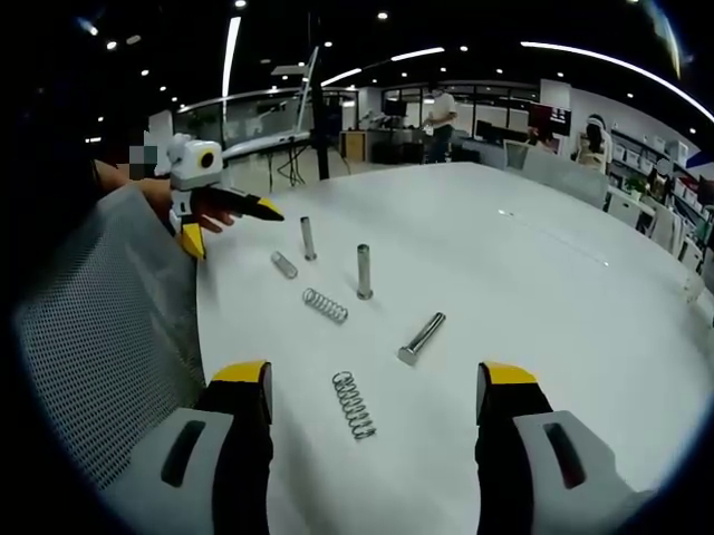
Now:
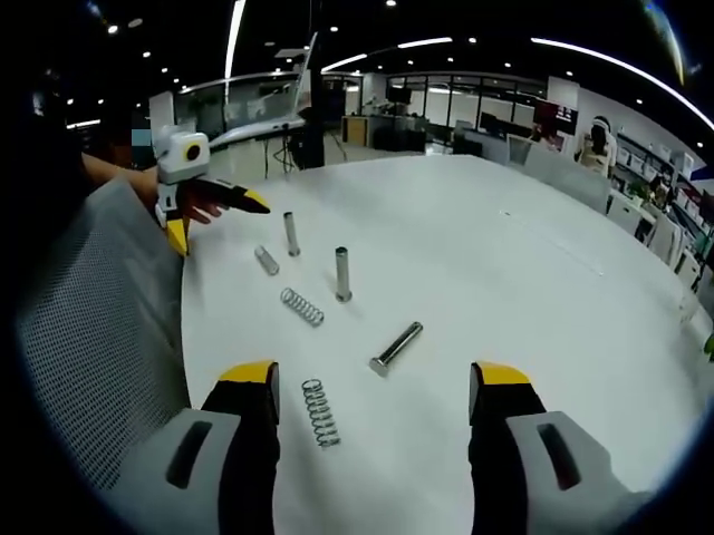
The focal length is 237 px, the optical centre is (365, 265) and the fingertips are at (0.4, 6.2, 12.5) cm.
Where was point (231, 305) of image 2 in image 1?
[250, 308]
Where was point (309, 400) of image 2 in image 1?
[340, 393]
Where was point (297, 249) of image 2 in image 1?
[313, 253]
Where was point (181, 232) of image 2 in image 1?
[197, 235]
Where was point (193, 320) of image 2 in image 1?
[209, 324]
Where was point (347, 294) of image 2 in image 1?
[368, 293]
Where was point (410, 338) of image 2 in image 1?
[435, 327]
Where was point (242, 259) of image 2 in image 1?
[258, 264]
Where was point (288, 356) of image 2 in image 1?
[312, 352]
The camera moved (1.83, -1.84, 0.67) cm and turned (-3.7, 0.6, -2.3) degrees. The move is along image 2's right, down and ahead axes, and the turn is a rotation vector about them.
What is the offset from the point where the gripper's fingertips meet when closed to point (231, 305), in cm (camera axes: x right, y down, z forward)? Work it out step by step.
Match in image 1: (250, 308)
Lens distortion: too large to triangulate
Estimated depth: about 23.5 cm
Right of the camera: about -15.2 cm
Down from the camera: about 4.6 cm
From the fingertips = (right, down, depth) - fingertips = (-15.2, 4.6, 23.5) - (0.4, 6.2, 12.5) = (-15.6, -1.6, 11.0) cm
Would closing now pinch that exact spot? no
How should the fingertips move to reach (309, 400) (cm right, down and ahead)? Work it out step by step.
Match in image 1: (340, 393)
Lens distortion: too large to triangulate
Estimated depth: about 15.6 cm
Right of the camera: about -4.3 cm
Down from the camera: about 10.4 cm
From the fingertips = (right, down, depth) - fingertips = (-4.3, 10.4, 15.6) - (0.4, 6.2, 12.5) = (-4.7, 4.2, 3.1) cm
Would closing now pinch that exact spot? no
